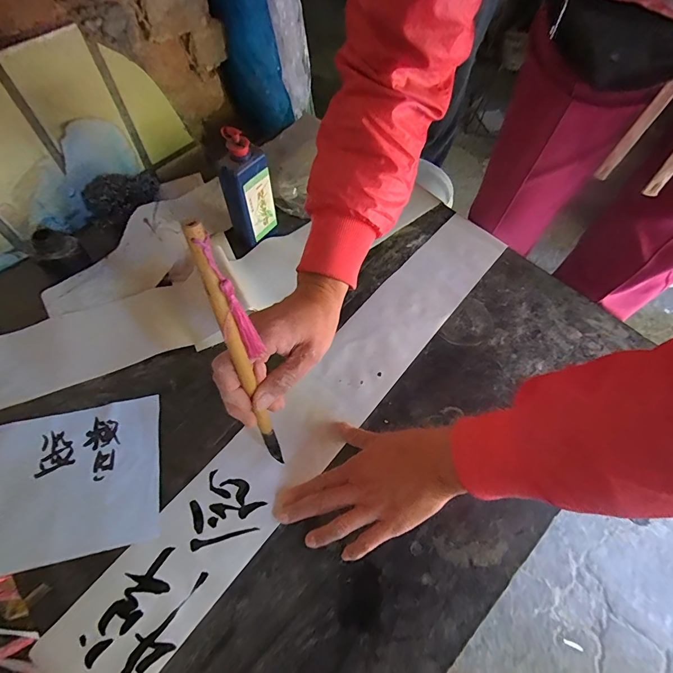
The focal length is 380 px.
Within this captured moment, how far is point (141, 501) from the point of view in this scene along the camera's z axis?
376 millimetres

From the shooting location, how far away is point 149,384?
438 millimetres

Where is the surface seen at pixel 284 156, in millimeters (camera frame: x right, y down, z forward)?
(-86, -298, 629)

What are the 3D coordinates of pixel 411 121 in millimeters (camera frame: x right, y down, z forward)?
(67, -193, 342)

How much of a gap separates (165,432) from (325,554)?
209 mm

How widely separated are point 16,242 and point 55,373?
9.12 inches

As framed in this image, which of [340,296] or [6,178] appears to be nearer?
[340,296]

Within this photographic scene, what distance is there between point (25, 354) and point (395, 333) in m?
0.442

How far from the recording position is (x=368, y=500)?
34.1 centimetres

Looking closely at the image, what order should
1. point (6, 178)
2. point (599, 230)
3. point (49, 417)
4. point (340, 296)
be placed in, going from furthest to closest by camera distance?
point (599, 230)
point (6, 178)
point (49, 417)
point (340, 296)

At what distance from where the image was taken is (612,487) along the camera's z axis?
0.668ft

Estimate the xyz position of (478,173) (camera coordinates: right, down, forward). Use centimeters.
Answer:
(51.7, -59.5, 138.5)

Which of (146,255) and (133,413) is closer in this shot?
(133,413)

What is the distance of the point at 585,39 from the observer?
0.389 m

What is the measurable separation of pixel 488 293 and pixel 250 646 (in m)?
0.474

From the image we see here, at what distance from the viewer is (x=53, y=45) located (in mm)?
458

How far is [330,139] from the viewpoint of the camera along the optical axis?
35.3 cm

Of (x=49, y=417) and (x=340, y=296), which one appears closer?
(x=340, y=296)

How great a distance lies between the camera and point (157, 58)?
0.569 metres

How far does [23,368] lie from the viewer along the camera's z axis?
438mm

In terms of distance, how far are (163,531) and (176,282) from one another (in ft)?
0.972

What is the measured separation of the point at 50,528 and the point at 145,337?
212mm

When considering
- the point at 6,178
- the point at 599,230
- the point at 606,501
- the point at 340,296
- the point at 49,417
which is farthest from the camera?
the point at 599,230
